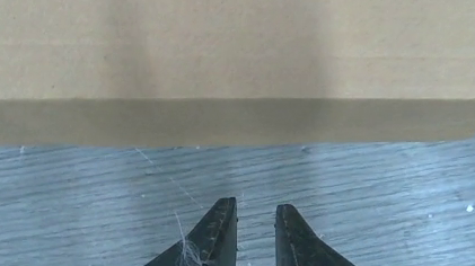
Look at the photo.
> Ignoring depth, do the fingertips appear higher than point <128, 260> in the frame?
yes
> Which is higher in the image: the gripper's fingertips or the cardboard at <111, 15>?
the cardboard at <111, 15>
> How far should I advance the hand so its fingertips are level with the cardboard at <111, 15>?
0.041 m
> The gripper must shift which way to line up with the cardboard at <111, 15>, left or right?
left
